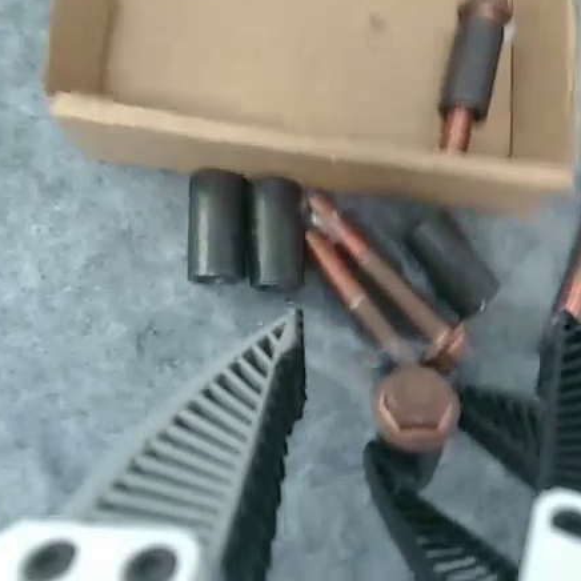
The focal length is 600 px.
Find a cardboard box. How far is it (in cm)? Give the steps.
Position in the image: (304, 160)
Edge pixels: (44, 77), (577, 77)
Span in the image = 577 - 44 = 533 px
True span: about 16.1 cm
Depth = focal length * true span / span in the image = 600 * 16.1 / 533 = 18.1 cm
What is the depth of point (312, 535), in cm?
18.8
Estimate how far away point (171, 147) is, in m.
0.177
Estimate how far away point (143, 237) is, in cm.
19.6
